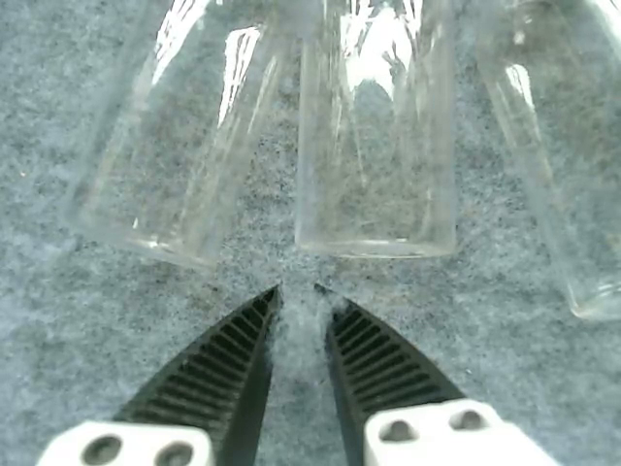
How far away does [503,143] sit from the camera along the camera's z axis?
136mm

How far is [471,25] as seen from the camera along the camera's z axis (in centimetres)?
13.9

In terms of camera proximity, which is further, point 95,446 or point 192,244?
point 192,244

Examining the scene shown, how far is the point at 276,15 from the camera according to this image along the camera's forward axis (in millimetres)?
141

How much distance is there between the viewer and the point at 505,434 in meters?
0.073

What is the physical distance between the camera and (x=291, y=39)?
5.53 inches

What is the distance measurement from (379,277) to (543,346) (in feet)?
0.169

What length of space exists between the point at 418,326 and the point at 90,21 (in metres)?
0.143

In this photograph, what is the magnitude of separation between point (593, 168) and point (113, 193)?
0.488ft

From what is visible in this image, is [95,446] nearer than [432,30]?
Yes

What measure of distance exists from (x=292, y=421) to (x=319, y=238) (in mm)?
55

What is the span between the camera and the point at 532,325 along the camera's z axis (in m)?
0.130

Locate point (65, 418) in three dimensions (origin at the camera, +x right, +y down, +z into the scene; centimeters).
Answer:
(-7.5, 5.7, 13.4)

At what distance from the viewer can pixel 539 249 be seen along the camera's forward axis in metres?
0.132

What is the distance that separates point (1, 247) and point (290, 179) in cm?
9.4

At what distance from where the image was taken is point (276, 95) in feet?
0.457

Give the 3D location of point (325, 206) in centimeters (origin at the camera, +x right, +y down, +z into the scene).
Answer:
(0.4, -0.8, 13.6)

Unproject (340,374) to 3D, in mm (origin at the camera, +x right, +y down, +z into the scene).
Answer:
(6, 31, 95)

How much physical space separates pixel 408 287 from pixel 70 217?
0.353ft

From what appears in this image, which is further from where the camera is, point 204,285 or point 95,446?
point 204,285

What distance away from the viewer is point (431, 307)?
0.432 feet
